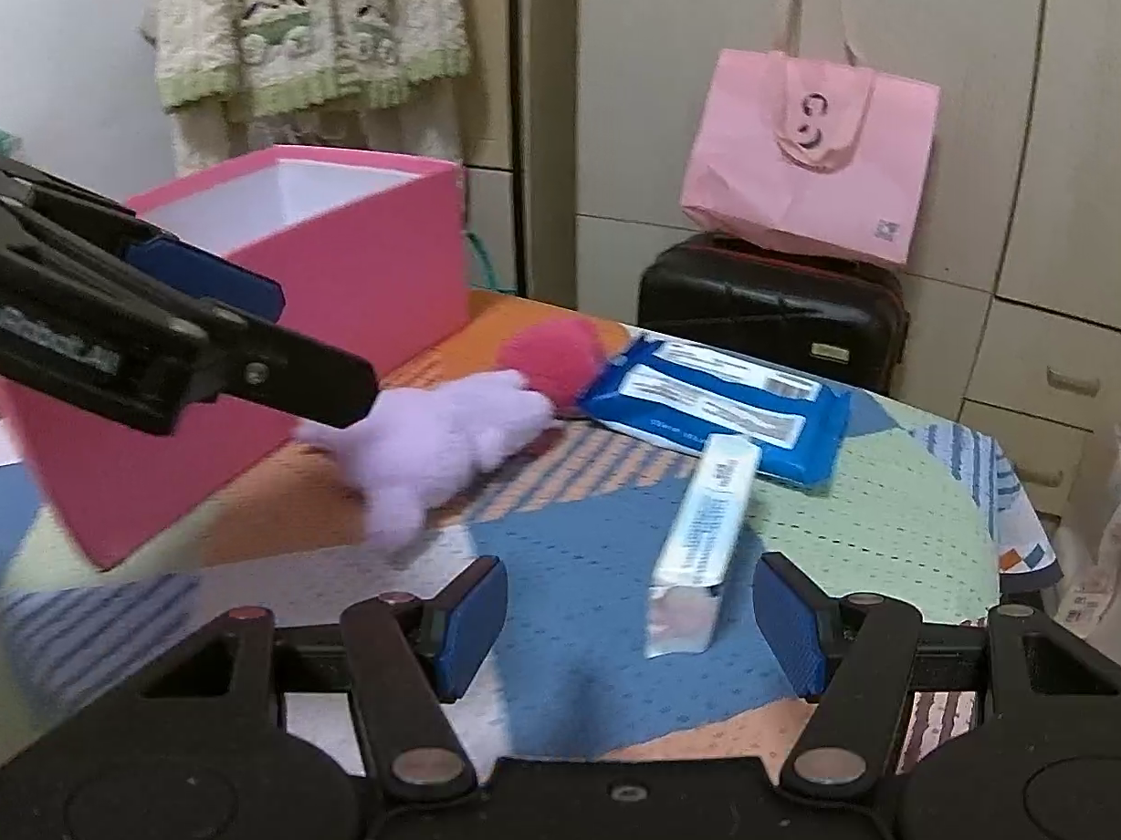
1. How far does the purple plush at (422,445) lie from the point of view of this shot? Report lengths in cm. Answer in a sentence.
The depth of the purple plush at (422,445) is 27.4 centimetres.
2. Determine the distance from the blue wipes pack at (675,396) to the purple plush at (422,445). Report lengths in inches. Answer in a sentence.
distance from the blue wipes pack at (675,396) to the purple plush at (422,445) is roughly 5.0 inches
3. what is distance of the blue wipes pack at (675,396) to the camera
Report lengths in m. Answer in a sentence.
The depth of the blue wipes pack at (675,396) is 0.336 metres.
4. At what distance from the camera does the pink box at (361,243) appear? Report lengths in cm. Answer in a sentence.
Measured from the camera, the pink box at (361,243) is 33.4 centimetres away.
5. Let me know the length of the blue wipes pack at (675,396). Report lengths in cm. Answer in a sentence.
The physical length of the blue wipes pack at (675,396) comes to roughly 12.6 centimetres.
